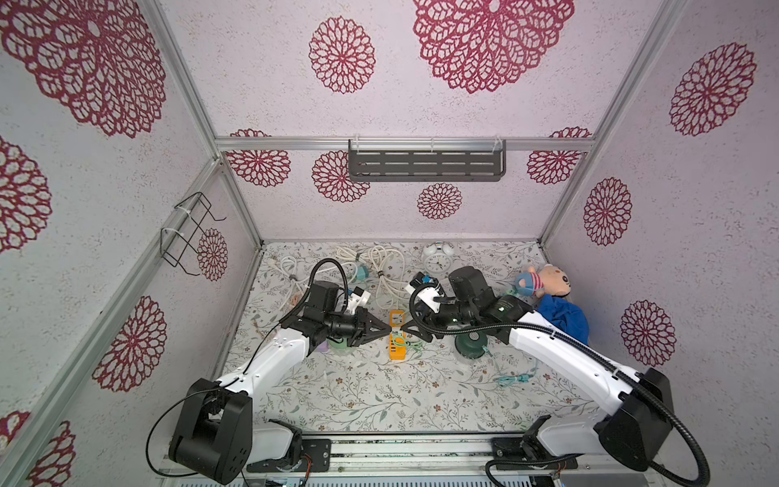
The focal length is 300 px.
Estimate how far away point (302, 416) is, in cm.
81.7
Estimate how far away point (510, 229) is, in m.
1.250
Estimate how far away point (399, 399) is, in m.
0.848
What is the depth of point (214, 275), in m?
0.986
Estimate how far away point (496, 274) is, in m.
1.133
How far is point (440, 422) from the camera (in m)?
0.810
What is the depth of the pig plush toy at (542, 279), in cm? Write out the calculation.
Actual span ~ 17.4 cm
Endpoints: (515, 279), (569, 279)
Span in pixels = 569 - 515 = 54 px
Distance = focal length * actual span / span in pixels = 300 * 17.4 / 54 = 96.7 cm
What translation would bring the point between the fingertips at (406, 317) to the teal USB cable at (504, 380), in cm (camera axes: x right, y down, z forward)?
28.9, 19.9, 11.5
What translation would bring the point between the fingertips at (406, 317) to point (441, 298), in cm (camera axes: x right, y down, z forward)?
7.1, -5.6, -9.4
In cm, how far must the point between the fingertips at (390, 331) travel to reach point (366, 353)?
20.4
